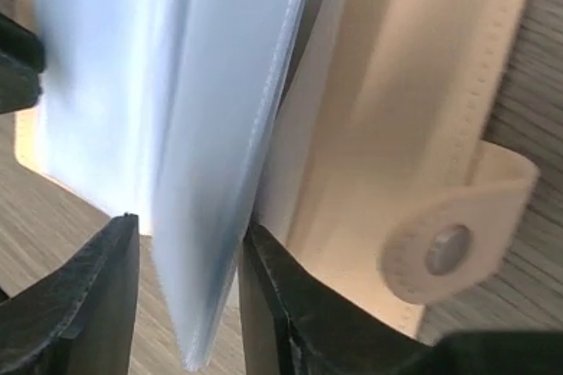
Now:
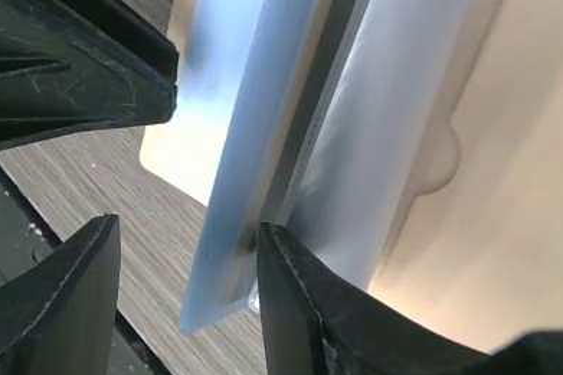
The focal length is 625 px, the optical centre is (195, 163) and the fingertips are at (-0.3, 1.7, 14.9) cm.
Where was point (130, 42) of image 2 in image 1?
out of view
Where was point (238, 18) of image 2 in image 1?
[73, 6]
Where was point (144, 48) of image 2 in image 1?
out of view
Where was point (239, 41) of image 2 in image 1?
[80, 28]
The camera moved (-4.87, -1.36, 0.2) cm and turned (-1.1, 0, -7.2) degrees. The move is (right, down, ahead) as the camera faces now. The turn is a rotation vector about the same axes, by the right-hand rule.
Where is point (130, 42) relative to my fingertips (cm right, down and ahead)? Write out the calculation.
Same point in image 1: out of view, so can't triangulate
Estimated depth ≈ 19.5 cm
Right of the camera = (x - centre x) * depth / focal length = (130 - 195) * 19.5 / 625 = -2.0 cm
Down from the camera = (y - centre y) * depth / focal length = (42 - 163) * 19.5 / 625 = -3.8 cm
Offset = (right, down, depth) - fingertips = (-2.0, -3.8, 19.5) - (-0.3, 1.7, 14.9) = (-1.7, -5.5, 4.6) cm
Would closing now pinch that exact spot? no
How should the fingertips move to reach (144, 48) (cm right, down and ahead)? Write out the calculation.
Same point in image 1: out of view, so can't triangulate
Estimated depth ≈ 19.7 cm
Right of the camera = (x - centre x) * depth / focal length = (144 - 195) * 19.7 / 625 = -1.6 cm
Down from the camera = (y - centre y) * depth / focal length = (48 - 163) * 19.7 / 625 = -3.6 cm
Offset = (right, down, depth) - fingertips = (-1.6, -3.6, 19.7) - (-0.3, 1.7, 14.9) = (-1.3, -5.3, 4.8) cm
Would closing now pinch that exact spot? no
